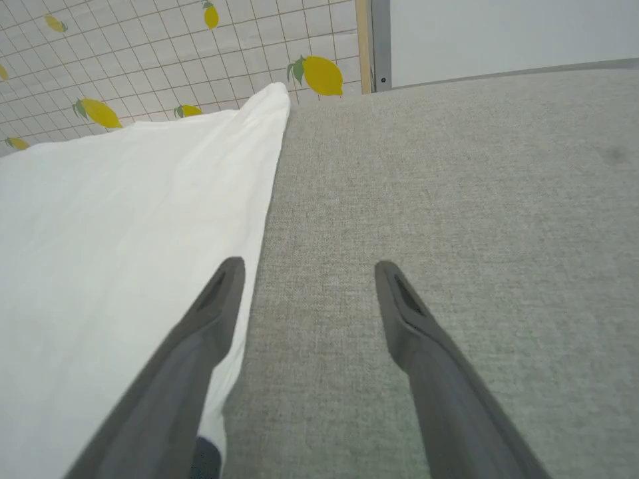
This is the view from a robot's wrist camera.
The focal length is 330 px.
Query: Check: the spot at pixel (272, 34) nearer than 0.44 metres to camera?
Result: no
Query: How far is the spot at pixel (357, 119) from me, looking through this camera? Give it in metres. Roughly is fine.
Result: 0.23 metres
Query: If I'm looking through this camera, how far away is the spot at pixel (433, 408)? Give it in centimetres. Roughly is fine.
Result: 7 centimetres
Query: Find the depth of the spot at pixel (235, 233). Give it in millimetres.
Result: 157 millimetres
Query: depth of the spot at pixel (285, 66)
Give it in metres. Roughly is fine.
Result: 0.66 metres
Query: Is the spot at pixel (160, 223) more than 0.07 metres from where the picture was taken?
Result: yes
